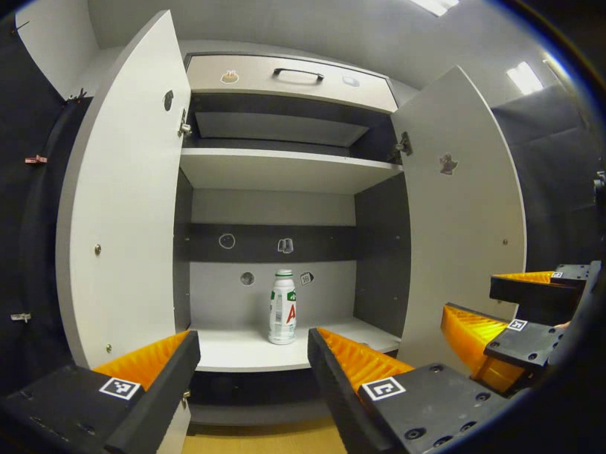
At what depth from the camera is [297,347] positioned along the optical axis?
47.0 centimetres

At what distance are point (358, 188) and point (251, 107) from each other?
37.6 centimetres

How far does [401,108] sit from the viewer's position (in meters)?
0.454

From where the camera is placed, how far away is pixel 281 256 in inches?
25.68

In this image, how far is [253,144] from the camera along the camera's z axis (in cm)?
66.4

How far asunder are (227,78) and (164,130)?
254 mm

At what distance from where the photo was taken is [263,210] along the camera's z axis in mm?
648

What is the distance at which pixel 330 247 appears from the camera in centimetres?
69.6

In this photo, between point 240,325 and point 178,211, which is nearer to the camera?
point 178,211

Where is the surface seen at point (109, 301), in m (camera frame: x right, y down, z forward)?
(-0.155, 0.074, 0.139)

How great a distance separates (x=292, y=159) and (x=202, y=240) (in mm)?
347

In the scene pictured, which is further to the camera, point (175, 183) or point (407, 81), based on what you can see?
point (407, 81)

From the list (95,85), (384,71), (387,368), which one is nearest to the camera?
(387,368)

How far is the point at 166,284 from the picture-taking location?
0.298m

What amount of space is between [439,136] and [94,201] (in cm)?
51.0

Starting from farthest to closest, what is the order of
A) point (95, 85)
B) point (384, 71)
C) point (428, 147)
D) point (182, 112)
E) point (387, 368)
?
point (384, 71)
point (95, 85)
point (428, 147)
point (182, 112)
point (387, 368)

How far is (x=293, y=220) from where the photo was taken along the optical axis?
671 mm

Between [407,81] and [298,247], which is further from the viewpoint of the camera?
[407,81]

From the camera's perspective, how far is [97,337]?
0.361 feet

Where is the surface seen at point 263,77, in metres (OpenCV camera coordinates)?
(-0.068, -0.374, 0.423)

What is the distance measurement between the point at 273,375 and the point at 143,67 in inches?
32.49

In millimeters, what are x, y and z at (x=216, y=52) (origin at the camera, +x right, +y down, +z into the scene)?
(-185, -496, 408)

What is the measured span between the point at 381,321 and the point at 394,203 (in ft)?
1.095
